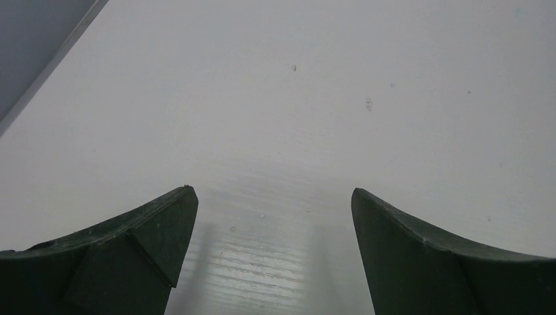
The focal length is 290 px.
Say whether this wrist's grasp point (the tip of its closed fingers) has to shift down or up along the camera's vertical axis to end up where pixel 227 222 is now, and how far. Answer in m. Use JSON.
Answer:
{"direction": "down", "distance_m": 0.024}

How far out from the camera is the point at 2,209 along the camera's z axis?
7.07 inches

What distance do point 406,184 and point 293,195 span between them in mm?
87

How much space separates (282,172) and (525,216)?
7.28 inches

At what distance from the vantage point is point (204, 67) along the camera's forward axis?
0.25 meters

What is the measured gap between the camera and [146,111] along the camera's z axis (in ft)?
0.73

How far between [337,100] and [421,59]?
0.11m

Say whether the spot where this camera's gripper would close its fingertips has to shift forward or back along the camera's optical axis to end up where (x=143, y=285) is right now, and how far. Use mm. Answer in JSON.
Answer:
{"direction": "back", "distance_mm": 56}

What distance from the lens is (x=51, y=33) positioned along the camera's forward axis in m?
0.25

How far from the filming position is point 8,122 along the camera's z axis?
211mm

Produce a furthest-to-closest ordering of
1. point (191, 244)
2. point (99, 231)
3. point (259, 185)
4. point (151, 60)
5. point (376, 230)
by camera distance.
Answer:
point (151, 60) > point (259, 185) > point (191, 244) > point (376, 230) > point (99, 231)

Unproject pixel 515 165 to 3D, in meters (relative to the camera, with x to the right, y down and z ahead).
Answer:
(0.192, 0.003, 0.231)

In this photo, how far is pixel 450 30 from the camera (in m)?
0.31

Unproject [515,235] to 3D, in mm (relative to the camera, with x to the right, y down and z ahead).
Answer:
(168, 54, 203)

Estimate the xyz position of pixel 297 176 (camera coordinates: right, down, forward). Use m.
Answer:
(0.012, 0.011, 0.209)

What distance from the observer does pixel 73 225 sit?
0.586 feet

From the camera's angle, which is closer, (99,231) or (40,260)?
(40,260)

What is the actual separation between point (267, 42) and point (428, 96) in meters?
0.16

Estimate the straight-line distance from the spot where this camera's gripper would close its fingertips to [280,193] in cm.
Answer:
5.3

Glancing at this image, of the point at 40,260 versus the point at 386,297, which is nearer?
the point at 40,260

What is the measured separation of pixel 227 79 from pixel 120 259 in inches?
7.57

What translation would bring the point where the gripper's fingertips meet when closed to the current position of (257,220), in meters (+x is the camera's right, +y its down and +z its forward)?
(-0.012, 0.024, 0.042)

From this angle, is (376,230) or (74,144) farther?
(74,144)

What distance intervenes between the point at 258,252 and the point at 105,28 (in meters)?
0.25

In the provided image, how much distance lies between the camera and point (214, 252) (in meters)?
0.18

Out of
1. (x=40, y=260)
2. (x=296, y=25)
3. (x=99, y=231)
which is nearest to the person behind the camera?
(x=40, y=260)

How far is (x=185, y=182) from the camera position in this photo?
199 millimetres
